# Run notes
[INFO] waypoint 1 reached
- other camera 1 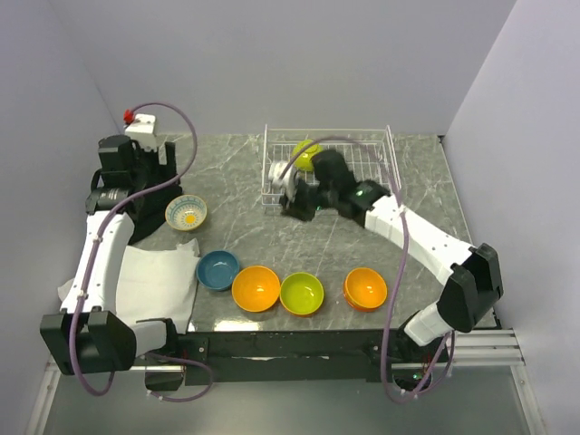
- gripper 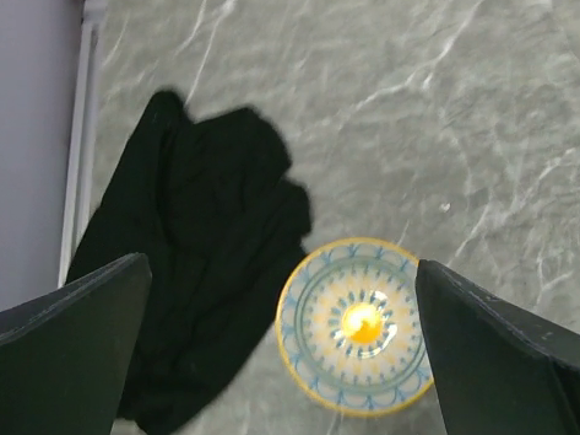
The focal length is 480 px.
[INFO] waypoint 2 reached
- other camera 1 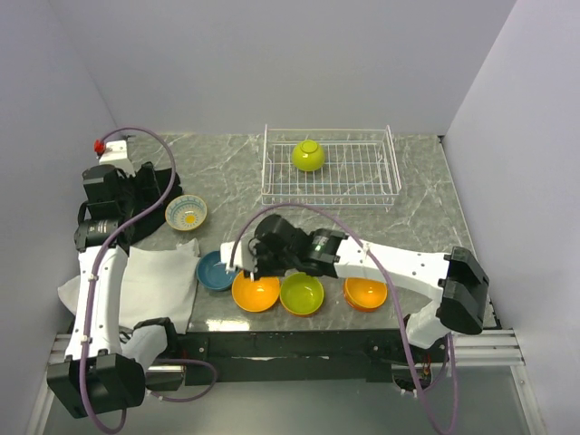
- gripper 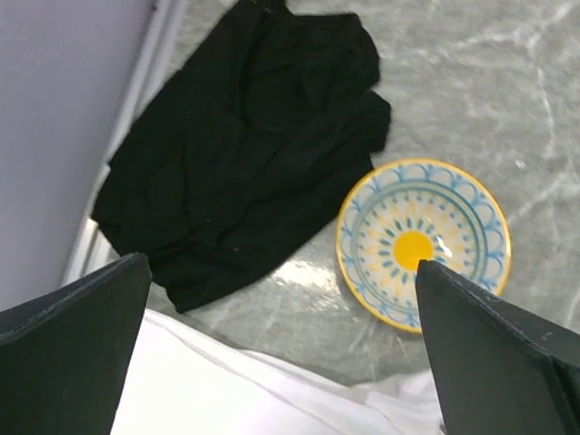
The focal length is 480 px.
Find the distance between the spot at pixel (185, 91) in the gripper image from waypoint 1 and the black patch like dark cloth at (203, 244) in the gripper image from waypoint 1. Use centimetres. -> 16.4 cm
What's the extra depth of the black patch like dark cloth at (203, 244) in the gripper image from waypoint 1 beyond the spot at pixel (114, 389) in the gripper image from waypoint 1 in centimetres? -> 27.7 cm
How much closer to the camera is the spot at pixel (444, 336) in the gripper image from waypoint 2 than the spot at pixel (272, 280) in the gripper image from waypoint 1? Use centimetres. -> 27.5 cm
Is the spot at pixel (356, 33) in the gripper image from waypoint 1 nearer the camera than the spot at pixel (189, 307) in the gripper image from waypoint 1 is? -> No
